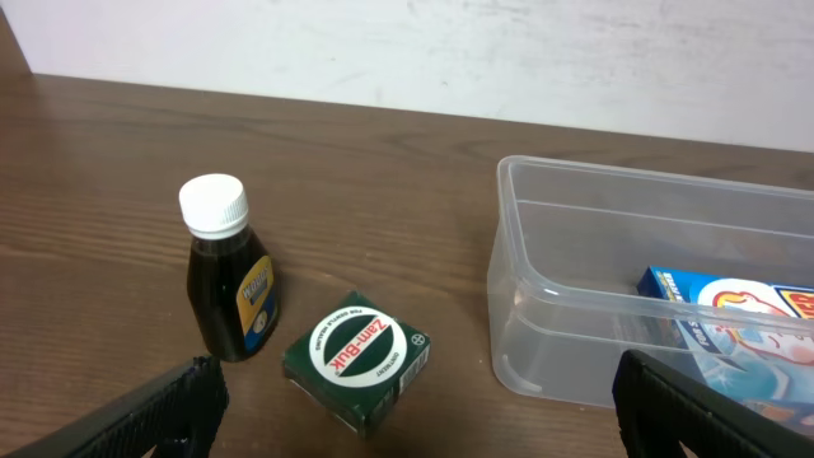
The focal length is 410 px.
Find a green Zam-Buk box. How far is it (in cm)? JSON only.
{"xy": [354, 361], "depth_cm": 23.1}
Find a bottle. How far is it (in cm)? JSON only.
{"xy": [233, 290], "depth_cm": 22.0}
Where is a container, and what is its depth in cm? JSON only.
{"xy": [600, 222], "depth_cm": 31.2}
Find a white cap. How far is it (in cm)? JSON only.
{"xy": [210, 196], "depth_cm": 20.0}
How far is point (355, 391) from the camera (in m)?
0.22
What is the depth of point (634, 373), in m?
0.09
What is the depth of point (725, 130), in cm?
57.6
